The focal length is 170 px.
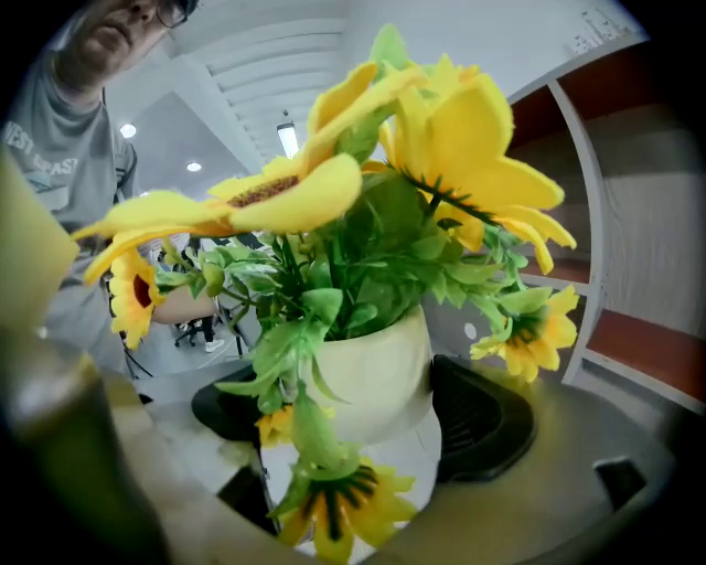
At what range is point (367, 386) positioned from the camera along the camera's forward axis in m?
0.083

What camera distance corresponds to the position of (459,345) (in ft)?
1.502
